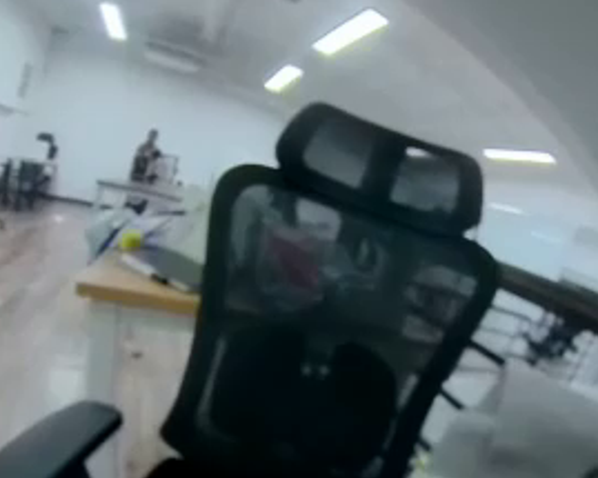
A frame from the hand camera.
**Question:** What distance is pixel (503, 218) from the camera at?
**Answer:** Around 516.8 cm.

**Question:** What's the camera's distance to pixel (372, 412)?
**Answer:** Around 50.2 cm.

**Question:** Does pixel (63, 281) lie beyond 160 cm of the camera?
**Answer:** Yes.

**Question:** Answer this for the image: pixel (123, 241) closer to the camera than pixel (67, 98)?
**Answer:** Yes.

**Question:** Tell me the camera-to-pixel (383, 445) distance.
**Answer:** Around 49.0 cm.

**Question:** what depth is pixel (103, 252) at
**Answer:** Around 71.2 cm.

